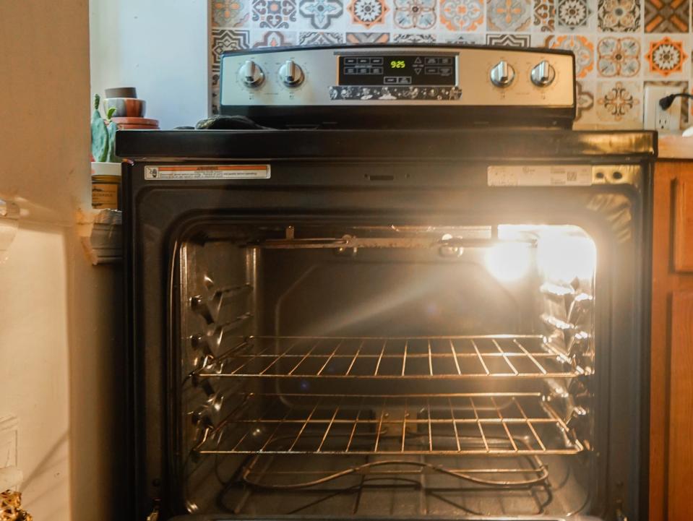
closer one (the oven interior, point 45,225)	point 45,225
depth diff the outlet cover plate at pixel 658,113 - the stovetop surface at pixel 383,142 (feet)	2.0
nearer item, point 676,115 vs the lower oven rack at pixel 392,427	lower oven rack at pixel 392,427
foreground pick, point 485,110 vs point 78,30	point 78,30
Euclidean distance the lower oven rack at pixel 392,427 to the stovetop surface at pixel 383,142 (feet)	1.9
